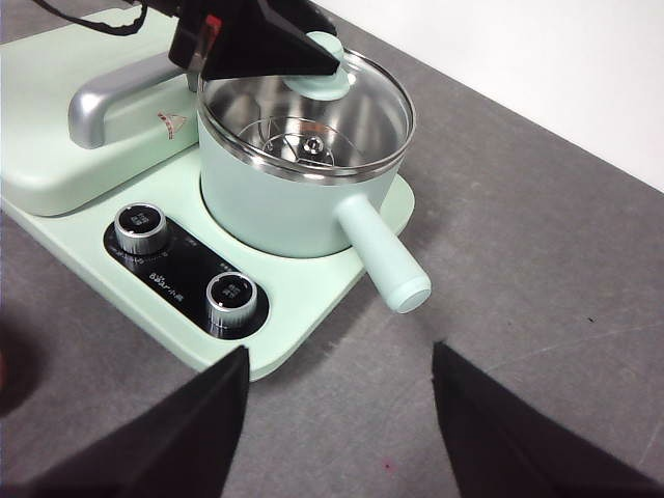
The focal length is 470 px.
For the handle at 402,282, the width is 0.03 m.
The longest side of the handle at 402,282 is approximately 0.09 m.
